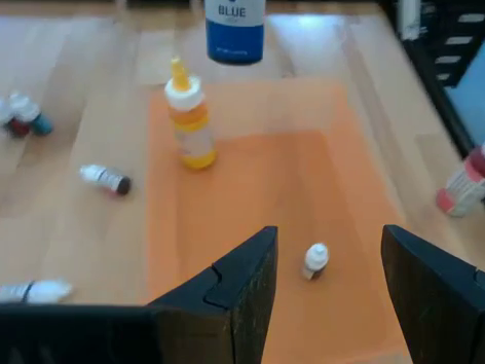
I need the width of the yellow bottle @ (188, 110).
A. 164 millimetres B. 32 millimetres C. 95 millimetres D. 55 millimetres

B.

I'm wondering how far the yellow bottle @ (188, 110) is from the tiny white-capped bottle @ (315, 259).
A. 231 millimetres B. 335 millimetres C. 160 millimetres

C.

